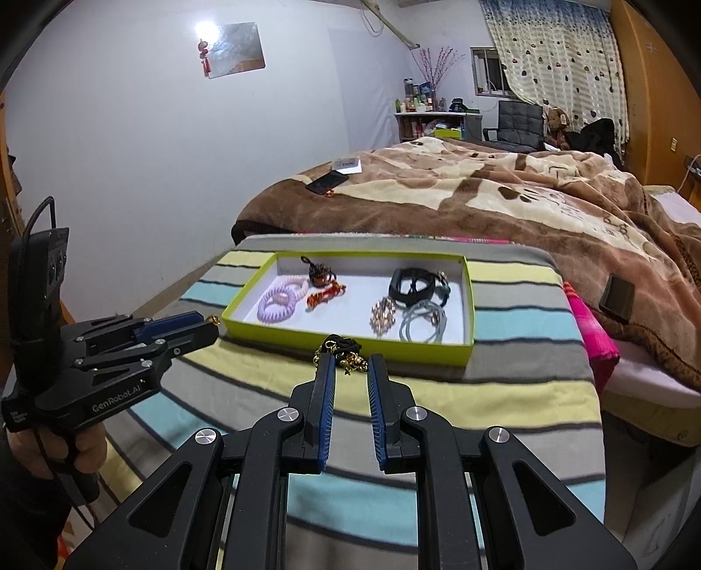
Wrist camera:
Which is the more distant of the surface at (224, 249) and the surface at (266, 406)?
The surface at (224, 249) is further away.
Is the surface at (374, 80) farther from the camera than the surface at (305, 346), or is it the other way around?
Probably the surface at (374, 80).
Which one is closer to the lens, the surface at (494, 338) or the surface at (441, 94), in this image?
The nearer one is the surface at (494, 338).
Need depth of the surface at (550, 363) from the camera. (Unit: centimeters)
I'd estimate 20.5 cm.
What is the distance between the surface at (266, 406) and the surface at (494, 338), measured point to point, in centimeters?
About 23.7 cm, straight-line.
